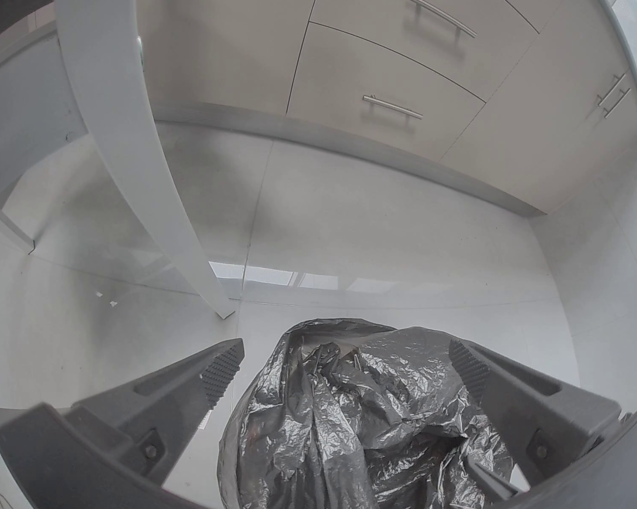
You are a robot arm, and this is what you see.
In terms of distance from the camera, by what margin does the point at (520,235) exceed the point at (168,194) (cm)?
roughly 64.2 centimetres

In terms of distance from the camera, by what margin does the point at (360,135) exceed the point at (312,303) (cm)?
roughly 10.1 centimetres

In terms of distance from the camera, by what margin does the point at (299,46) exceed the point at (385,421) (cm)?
roughly 21.9 centimetres

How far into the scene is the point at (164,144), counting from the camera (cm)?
roughly 48.4 centimetres

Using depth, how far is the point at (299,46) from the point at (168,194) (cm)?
roughly 43.3 centimetres

